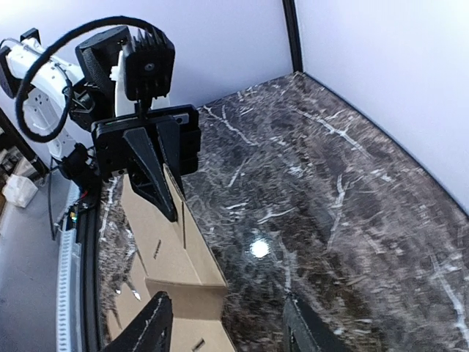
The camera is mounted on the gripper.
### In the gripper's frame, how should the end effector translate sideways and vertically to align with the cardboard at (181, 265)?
It's 3.9 centimeters left and 6.3 centimeters down.

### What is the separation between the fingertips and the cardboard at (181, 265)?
The cardboard at (181, 265) is 11.1 centimeters away.

